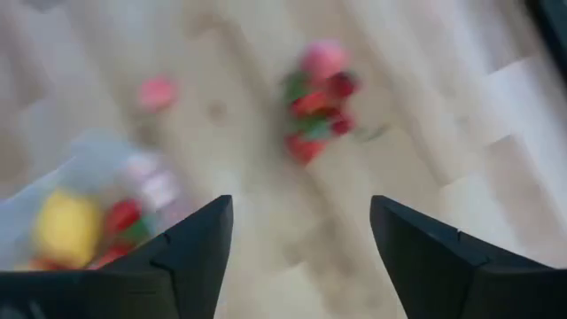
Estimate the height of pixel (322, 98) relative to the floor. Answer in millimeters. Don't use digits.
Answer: twenty-eight millimetres
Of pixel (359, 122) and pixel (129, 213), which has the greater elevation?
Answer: pixel (129, 213)
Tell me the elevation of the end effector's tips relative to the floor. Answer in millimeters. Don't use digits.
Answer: one hundred forty-four millimetres
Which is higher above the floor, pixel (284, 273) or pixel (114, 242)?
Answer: pixel (114, 242)
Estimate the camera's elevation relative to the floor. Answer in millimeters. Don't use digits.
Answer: two hundred fifty-two millimetres
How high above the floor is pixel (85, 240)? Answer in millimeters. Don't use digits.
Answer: thirty-eight millimetres
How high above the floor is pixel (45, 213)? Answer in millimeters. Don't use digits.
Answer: thirty-seven millimetres
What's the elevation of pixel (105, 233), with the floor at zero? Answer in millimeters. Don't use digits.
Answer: twenty-seven millimetres
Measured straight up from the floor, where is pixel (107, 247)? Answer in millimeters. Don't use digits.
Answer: twenty-seven millimetres
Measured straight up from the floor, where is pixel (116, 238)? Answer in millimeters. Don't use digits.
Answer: twenty-eight millimetres
